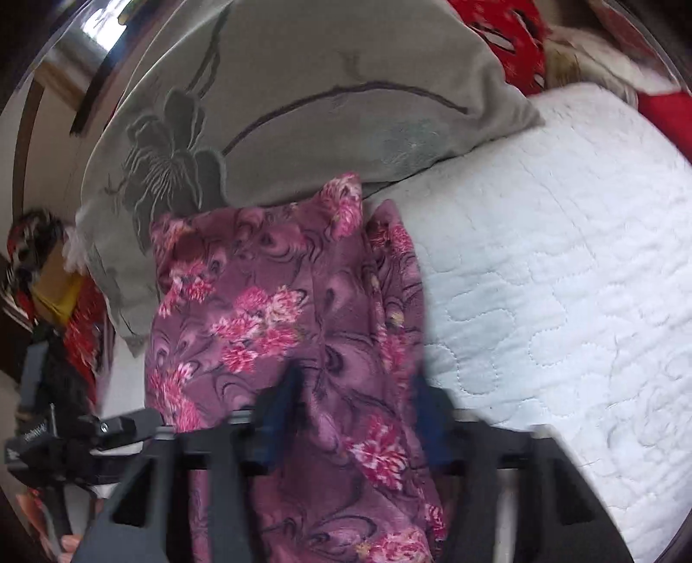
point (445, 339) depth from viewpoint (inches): 4.7
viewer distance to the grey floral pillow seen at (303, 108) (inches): 5.7
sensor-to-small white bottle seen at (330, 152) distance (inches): not in frame
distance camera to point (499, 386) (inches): 3.8
